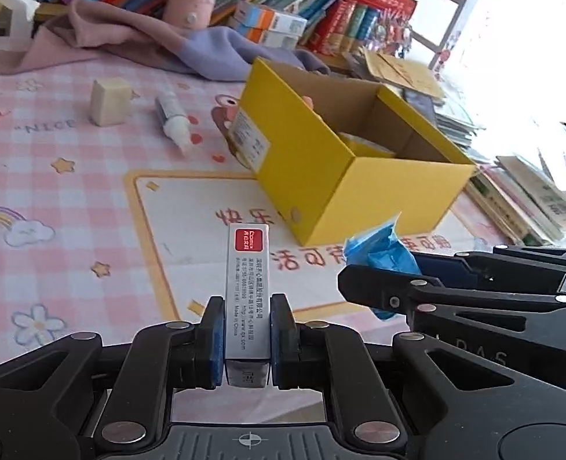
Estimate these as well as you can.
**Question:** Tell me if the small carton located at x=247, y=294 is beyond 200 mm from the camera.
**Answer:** no

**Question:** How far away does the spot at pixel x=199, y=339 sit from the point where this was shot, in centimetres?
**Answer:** 10 cm

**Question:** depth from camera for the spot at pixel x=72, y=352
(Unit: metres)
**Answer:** 0.08 m

